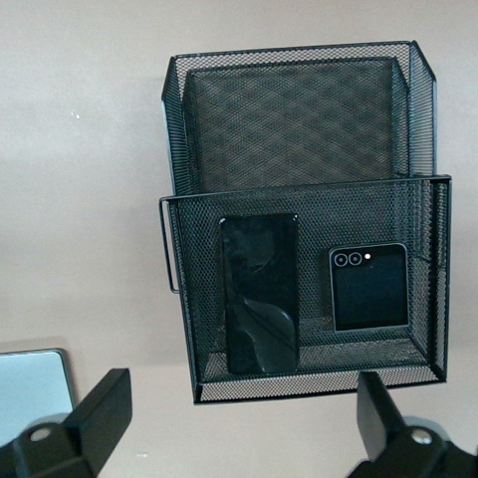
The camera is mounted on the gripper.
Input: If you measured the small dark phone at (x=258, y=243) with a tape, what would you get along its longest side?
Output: 155 mm
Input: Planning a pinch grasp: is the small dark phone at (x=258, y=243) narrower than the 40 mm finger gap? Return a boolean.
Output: false
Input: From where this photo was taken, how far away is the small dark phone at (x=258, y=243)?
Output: 349 mm
